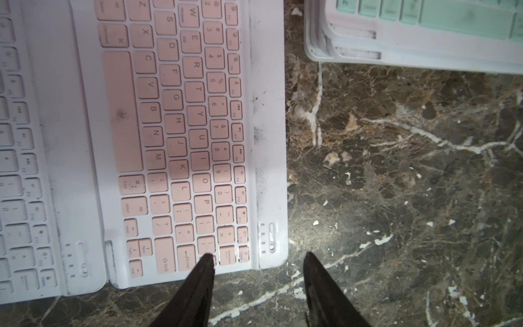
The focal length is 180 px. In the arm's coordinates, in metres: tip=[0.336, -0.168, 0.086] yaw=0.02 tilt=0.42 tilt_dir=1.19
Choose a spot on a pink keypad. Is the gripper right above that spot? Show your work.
Pink keypad: at (175, 127)
Where the gripper would land: (244, 212)
Gap right in the picture ≈ -0.056 m
Gap up in the picture ≈ 0.070 m
Picture right, in the arm's axes = (cos(yaw), sin(yaw)) = (cos(0.02), sin(0.02)) = (1.000, 0.020)
Picture up, in the arm's axes = (-sin(yaw), cos(yaw)) = (-0.020, 1.000)
Move = gap right * picture right + gap up * picture up = -0.056 * (1.000, 0.020) + 0.070 * (-0.020, 1.000) = (-0.057, 0.069) m
Goal = tip + move = (0.336, -0.168) + (-0.057, 0.069) = (0.279, -0.099) m
Length of the move = sqrt((-0.057)^2 + 0.069^2) = 0.089 m
Lined up (within 0.02 m)? 0.089 >= 0.02, so no
